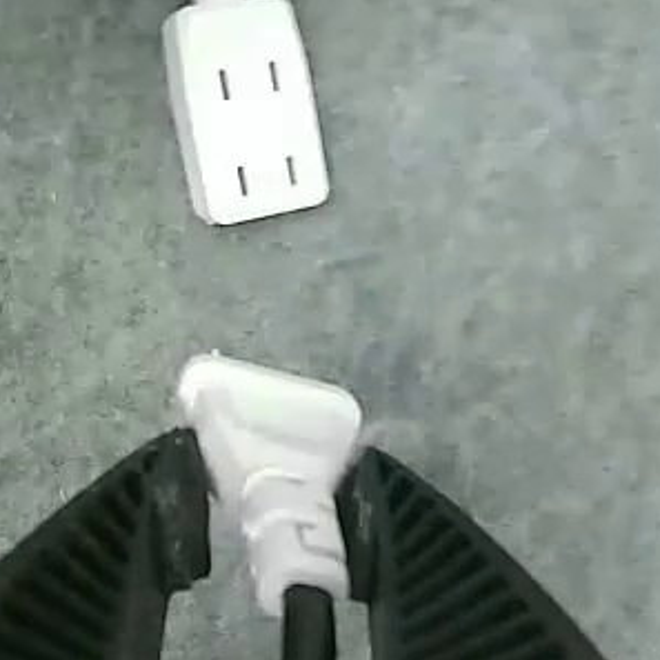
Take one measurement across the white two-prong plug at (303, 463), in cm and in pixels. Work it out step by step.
Actual size ≈ 2.0 cm
Edge pixels: (217, 496), (359, 442)
Apparent size = √((359 - 217)² + (496 - 442)²) = 152 px
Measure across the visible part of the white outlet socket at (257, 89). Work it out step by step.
Actual size ≈ 3.6 cm
Edge pixels: (173, 107), (310, 79)
Apparent size = √((310 - 173)² + (107 - 79)²) = 140 px
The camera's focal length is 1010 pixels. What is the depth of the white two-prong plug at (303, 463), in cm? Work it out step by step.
Distance from the camera = focal length × actual size / apparent size = 1010 × 2.0 / 152 = 13.3 cm
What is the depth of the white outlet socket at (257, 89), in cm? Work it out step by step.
Distance from the camera = focal length × actual size / apparent size = 1010 × 3.6 / 140 = 26.0 cm
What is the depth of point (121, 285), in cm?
25.3
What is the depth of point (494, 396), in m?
0.297
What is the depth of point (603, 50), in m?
0.289
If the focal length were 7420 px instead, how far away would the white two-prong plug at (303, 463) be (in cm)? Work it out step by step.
Distance from the camera = focal length × actual size / apparent size = 7420 × 2.0 / 152 = 97.6 cm
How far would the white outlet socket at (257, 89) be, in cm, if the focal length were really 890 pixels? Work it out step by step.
Distance from the camera = focal length × actual size / apparent size = 890 × 3.6 / 140 = 22.9 cm
